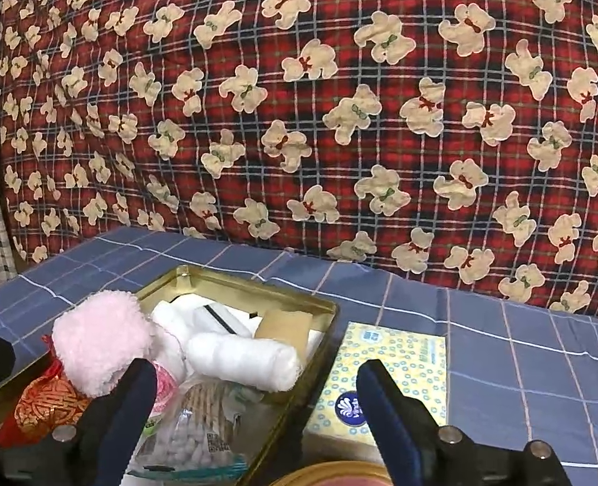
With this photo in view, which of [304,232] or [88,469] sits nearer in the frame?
[88,469]

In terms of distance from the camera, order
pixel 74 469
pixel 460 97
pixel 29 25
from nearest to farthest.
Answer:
1. pixel 74 469
2. pixel 460 97
3. pixel 29 25

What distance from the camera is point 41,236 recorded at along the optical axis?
0.75 m

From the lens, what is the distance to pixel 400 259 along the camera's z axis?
50.0 cm

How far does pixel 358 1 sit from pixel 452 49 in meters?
0.13

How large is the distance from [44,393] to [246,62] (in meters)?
0.46

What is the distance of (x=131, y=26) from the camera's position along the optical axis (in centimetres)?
45.7

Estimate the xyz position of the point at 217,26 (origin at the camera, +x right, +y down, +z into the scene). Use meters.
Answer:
(-0.107, -0.322, 0.421)

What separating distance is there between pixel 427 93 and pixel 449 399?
1.149 feet

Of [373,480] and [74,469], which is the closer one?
[74,469]

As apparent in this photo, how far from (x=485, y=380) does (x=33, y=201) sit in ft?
3.41

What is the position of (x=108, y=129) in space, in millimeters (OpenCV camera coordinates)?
(-349, -223, 549)

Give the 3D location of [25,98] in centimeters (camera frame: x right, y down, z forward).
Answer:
(-68.8, -40.6, 62.2)

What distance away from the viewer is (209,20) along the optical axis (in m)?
0.42

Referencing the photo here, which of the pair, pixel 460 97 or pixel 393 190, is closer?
pixel 460 97

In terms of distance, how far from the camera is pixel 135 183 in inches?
24.22

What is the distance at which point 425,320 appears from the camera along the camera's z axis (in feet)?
1.29

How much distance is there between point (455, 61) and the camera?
355mm

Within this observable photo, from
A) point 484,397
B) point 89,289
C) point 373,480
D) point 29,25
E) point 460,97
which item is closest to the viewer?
point 373,480

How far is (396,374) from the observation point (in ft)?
0.75

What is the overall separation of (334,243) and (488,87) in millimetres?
322

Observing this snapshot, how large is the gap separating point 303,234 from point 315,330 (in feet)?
0.78

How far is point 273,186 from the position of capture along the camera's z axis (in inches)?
19.74
